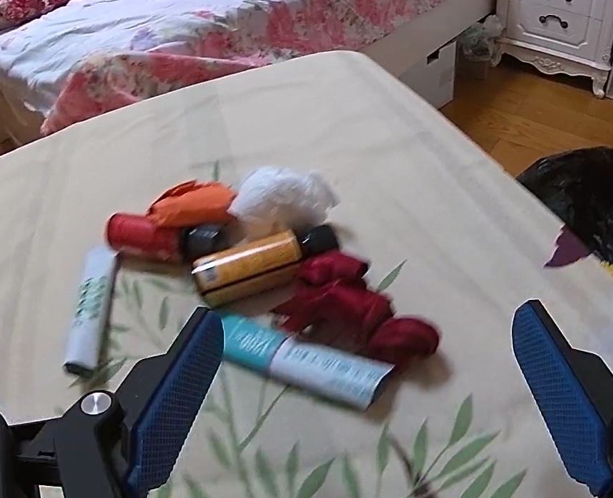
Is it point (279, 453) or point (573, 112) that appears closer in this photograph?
point (279, 453)

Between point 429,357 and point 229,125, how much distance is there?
0.772 ft

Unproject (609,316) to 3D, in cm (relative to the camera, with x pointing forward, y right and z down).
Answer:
(16.8, 13.9, 3.6)

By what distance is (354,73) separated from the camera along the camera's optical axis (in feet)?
1.195

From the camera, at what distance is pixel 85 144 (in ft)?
1.133

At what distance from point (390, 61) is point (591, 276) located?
1.048 meters

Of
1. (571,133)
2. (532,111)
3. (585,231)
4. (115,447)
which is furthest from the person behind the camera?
(532,111)

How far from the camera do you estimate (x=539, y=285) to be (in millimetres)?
189

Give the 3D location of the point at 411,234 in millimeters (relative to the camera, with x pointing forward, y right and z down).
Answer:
(224, 55, -7)

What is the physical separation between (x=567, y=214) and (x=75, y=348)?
1.302 ft

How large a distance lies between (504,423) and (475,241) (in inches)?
3.90

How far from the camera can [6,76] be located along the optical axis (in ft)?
2.552

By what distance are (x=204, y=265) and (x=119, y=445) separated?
0.130m

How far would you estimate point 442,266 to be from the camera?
8.14 inches

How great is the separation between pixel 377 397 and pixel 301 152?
178mm

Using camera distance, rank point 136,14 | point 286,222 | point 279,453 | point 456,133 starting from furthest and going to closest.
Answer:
point 136,14 > point 456,133 > point 286,222 > point 279,453

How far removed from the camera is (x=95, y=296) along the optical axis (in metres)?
0.212

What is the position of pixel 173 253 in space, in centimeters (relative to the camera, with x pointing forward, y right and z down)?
(22.3, -7.0, 0.4)

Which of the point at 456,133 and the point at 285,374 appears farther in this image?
the point at 456,133

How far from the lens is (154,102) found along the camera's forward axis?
14.92 inches

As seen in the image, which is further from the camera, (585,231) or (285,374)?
(585,231)

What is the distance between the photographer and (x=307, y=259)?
0.206 metres

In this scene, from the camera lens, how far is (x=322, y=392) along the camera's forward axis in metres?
0.167
